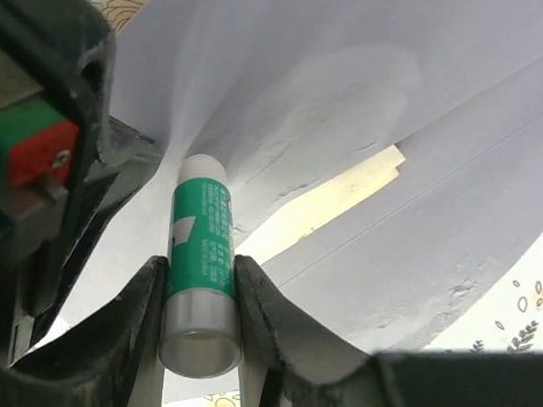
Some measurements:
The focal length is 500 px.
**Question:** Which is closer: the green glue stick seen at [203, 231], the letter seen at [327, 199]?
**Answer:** The green glue stick.

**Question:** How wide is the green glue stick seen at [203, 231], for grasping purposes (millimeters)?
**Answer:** Around 17 mm.

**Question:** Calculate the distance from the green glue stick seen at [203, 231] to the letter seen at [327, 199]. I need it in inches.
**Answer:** Around 2.4 in.

